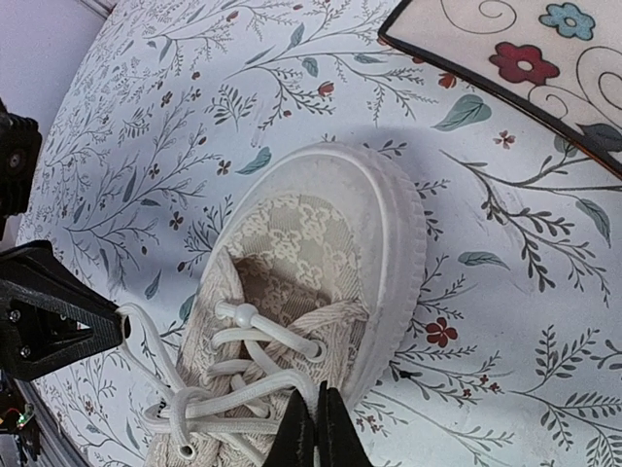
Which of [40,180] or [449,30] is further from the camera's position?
[40,180]

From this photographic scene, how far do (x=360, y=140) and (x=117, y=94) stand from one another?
0.34 meters

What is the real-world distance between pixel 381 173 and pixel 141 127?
0.27 meters

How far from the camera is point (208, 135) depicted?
23.9 centimetres

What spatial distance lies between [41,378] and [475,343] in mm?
479

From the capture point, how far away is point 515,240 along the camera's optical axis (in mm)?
135

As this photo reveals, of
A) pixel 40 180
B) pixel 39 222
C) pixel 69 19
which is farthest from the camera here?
pixel 69 19

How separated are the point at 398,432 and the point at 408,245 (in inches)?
3.66

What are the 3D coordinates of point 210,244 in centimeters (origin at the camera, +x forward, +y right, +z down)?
(21.2, -6.7, 0.8)

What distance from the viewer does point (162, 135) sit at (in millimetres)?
268

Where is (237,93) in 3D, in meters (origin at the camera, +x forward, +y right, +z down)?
(0.237, -0.058, -0.106)

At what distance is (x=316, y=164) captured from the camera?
0.425ft

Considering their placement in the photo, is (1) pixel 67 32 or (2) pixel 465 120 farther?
(1) pixel 67 32

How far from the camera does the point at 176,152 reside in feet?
0.83

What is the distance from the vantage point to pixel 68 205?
1.098ft

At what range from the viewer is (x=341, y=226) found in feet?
0.40

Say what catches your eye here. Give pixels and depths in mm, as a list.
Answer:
- shoe (321, 224): 128 mm

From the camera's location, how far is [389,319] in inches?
4.69
